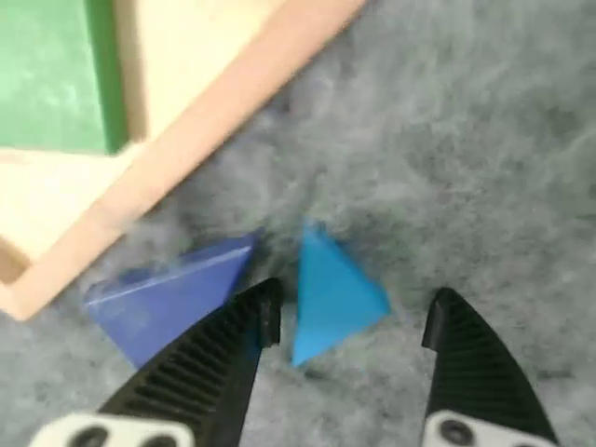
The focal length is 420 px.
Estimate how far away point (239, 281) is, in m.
0.12
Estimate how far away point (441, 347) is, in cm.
9.5
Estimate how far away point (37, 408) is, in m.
0.15
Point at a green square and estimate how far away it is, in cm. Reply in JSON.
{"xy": [51, 75], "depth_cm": 8.5}
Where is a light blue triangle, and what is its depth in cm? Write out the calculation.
Position in the image: (331, 294)
Edges: (297, 295), (389, 302)
Size in pixels = sqrt((389 - 297)^2 + (302 - 295)^2) = 92 px
Real size ≈ 2.4 cm
Distance from the camera = focal length * real size / size in pixels = 420 * 2.4 / 92 = 11.0 cm
